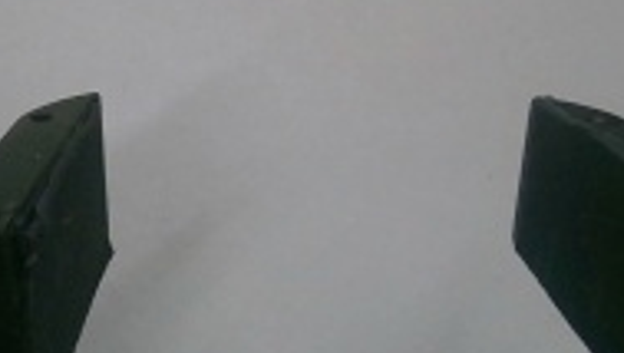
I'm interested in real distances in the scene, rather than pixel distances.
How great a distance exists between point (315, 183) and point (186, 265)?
0.136 ft

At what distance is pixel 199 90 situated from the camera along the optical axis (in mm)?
178

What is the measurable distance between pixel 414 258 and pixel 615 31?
13.7cm

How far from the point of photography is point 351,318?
17.0 cm

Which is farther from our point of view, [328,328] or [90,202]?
[328,328]

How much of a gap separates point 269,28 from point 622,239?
12.7cm

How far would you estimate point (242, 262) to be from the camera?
0.538 ft

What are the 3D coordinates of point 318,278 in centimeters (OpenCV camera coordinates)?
(0.1, 2.4, 17.1)

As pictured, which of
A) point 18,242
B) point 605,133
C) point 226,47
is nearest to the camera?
point 18,242

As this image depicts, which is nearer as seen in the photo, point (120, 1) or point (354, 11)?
point (120, 1)

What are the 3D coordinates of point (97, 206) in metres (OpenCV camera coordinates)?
(-0.030, 0.004, 0.098)

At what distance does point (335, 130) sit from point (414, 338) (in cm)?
5.6

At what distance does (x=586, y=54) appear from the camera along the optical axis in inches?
9.92

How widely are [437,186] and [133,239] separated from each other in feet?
0.28

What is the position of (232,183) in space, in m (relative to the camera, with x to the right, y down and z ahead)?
(-0.019, 0.001, 0.171)

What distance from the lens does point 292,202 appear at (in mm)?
176

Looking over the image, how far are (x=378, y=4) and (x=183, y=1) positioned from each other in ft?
0.21

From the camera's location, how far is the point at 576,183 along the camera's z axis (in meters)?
0.10

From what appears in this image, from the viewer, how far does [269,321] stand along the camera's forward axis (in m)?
0.16

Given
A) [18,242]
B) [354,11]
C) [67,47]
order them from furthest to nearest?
[354,11]
[67,47]
[18,242]

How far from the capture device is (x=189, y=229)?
161 mm

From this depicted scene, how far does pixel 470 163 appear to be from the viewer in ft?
0.68

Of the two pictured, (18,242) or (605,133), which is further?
(605,133)
